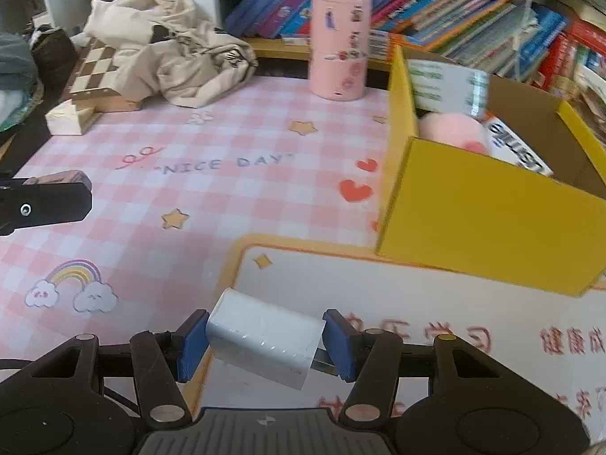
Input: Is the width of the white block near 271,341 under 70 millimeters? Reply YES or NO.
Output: YES.
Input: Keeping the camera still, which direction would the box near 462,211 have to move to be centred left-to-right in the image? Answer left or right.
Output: Left.
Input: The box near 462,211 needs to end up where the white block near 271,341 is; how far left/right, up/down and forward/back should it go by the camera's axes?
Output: 141 millimeters left; 57 millimeters down; 93 millimeters back.
